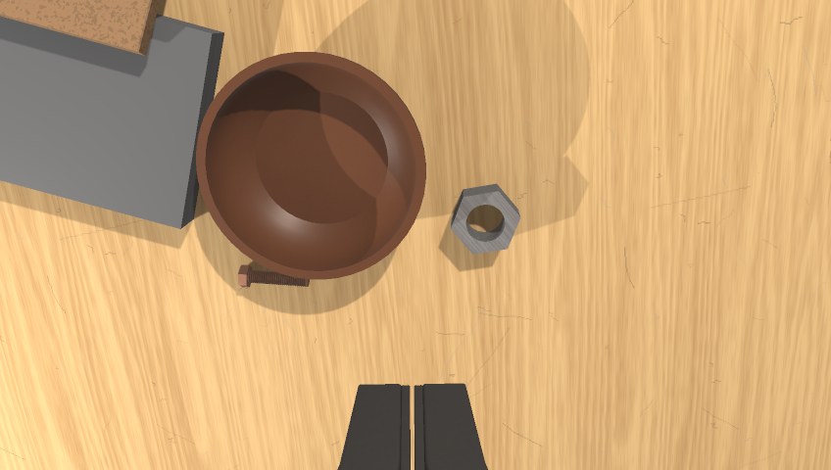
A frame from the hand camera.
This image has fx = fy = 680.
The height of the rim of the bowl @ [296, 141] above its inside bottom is 23 millimetres.
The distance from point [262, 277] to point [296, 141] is 65 millimetres.
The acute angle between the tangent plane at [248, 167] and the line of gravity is 53°.
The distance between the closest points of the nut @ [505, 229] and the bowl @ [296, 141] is 19 millimetres.
